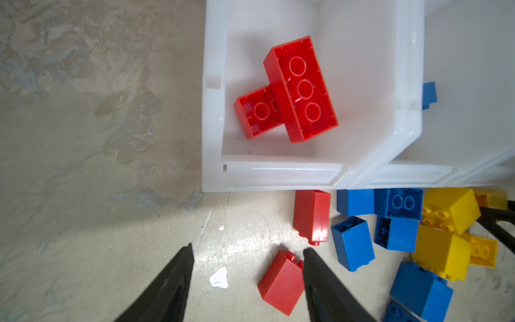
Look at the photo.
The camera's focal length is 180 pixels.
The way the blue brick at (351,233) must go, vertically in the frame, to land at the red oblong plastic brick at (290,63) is up.
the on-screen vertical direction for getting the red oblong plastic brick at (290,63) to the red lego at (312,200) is down
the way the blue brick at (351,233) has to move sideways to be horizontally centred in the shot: left.
